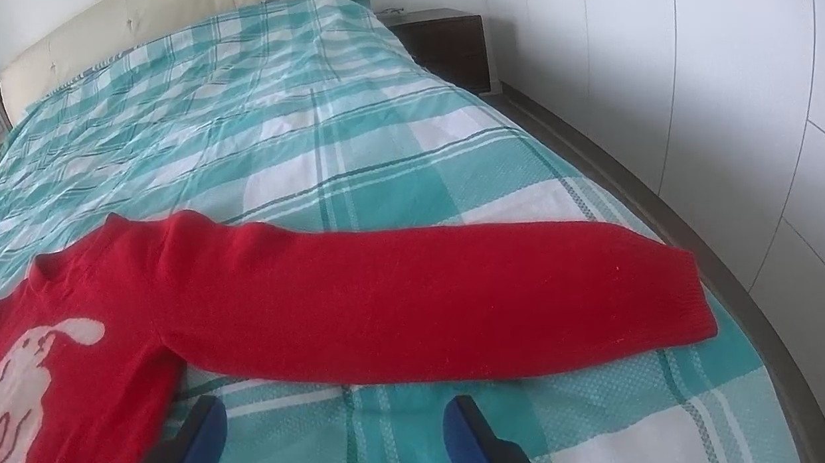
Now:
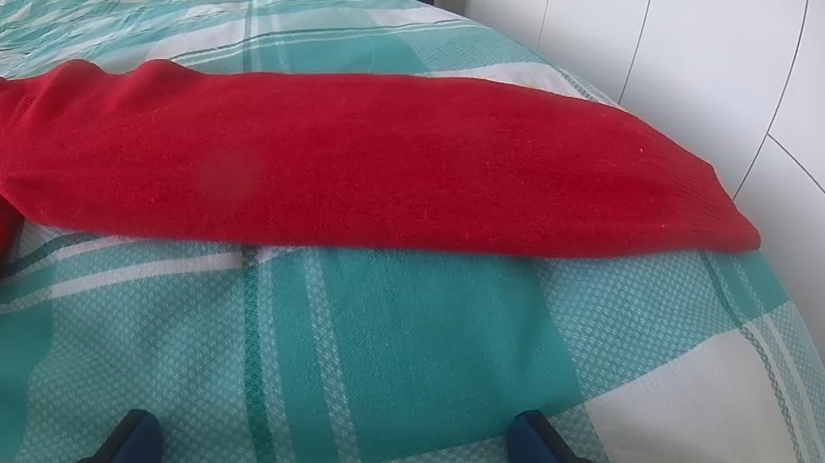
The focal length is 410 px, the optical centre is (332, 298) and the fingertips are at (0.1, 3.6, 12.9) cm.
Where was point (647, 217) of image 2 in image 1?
[610, 331]
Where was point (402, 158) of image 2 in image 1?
[433, 315]
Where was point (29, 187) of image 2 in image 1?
[188, 342]
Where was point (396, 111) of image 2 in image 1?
[432, 269]
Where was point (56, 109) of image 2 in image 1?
[185, 263]
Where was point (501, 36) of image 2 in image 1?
[520, 143]
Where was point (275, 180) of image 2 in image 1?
[357, 338]
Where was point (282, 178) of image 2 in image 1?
[361, 336]
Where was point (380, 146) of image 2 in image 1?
[419, 306]
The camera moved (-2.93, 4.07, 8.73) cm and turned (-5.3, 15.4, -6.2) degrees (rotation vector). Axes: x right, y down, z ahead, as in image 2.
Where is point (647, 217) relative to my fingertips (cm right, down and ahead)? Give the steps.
Match in image 1: (610, 331)
Lens distortion: too large to triangulate
Depth by eye ≈ 11.7 cm
Right of the camera ≈ 11.7 cm
Down from the camera ≈ -3.0 cm
Offset = (right, down, depth) - fingertips = (11.7, -3.0, 11.7) - (0.1, 3.6, 12.9) = (11.6, -6.6, -1.2) cm
Between the fingers? no
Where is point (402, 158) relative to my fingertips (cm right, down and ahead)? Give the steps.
Match in image 1: (433, 315)
Lens distortion: small
Without the rotation = (433, 315) rotated by (5.3, -15.4, 6.2) degrees = (321, 282)
Disparity in y = 282 - 158 = 124 px
Pixels from centre = 282 - 298 = -16 px
Depth = (focal length * move down - pixels from centre * move ahead) / disparity = (410 * 4.07 - (-16) * 8.73) / 124 = (1668.7 - (-139.68)) / 124 = 1808.38 / 124 = 14.6 cm
Right of the camera ≈ 2.6 cm
Down from the camera ≈ -5.3 cm
Offset = (right, down, depth) - fingertips = (2.6, -5.3, 14.6) - (0.1, 3.6, 12.9) = (2.5, -8.9, 1.7) cm
Between the fingers? no
